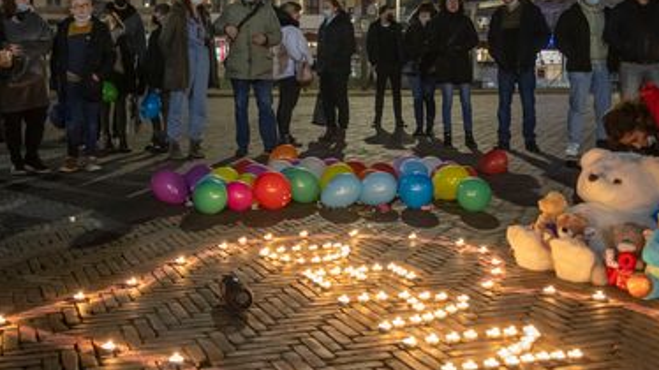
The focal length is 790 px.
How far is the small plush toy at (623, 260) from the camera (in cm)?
444.9
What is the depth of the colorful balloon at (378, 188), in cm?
642.2
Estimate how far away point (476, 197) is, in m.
6.336
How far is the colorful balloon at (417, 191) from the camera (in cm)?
651.6
